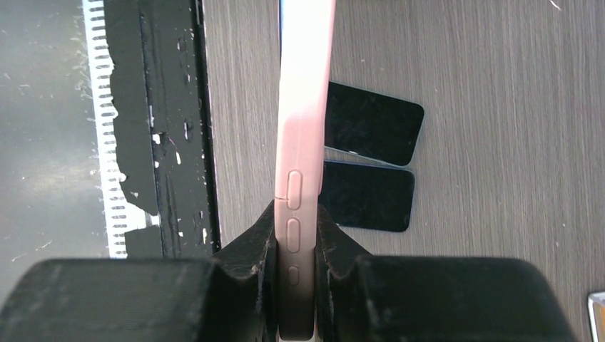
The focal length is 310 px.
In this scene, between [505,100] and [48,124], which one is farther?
[48,124]

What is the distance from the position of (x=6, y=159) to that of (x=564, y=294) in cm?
66.1

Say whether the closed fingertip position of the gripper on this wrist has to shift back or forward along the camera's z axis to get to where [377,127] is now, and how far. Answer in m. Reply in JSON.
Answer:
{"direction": "forward", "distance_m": 0.181}

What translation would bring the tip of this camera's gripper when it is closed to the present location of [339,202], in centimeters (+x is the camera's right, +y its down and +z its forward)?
(4.2, 1.7, 18.9)

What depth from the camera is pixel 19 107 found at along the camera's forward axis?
0.364 metres

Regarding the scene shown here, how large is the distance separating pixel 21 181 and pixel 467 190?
0.521 metres

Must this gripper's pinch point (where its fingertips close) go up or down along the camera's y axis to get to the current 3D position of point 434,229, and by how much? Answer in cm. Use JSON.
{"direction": "down", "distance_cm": 4.7}

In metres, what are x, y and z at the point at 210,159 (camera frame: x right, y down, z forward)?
(-0.111, -0.014, 0.363)

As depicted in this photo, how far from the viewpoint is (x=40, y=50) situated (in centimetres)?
35.9

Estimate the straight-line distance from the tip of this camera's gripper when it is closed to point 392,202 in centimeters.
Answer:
21.1

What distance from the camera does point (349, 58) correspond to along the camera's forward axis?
1.105 feet

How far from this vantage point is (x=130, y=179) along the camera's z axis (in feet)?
1.177

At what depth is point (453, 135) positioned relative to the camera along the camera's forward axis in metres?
0.333

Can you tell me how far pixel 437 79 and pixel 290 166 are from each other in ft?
1.003

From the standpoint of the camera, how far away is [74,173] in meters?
0.364

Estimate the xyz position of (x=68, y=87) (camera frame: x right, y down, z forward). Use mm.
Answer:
(-278, -99, 359)

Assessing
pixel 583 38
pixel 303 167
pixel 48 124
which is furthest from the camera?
pixel 48 124

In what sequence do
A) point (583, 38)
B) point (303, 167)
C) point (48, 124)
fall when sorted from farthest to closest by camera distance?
point (48, 124)
point (583, 38)
point (303, 167)

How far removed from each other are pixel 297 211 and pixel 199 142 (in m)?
0.296

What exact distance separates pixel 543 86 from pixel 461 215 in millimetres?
162

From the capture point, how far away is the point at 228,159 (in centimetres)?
35.3

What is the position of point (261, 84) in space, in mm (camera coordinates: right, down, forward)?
(-48, -98, 346)

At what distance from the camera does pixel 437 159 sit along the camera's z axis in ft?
1.102

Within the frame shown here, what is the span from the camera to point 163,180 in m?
0.359

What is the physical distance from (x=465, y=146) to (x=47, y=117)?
48.2 cm

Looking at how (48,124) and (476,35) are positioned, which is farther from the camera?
(48,124)

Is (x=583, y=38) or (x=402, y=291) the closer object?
(x=402, y=291)
